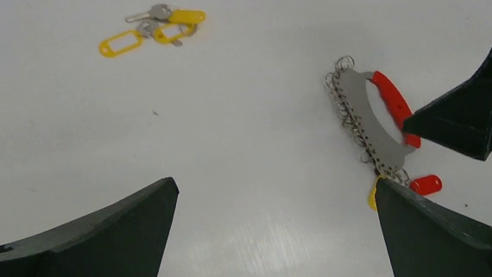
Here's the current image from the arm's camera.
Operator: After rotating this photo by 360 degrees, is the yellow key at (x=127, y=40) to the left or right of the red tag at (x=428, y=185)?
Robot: Left
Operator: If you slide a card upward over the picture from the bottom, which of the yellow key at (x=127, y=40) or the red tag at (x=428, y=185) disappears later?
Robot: The yellow key
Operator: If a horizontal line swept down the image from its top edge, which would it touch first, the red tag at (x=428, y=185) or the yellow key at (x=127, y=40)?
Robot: The yellow key
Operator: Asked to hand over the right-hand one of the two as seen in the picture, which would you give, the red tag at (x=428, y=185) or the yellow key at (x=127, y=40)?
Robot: The red tag
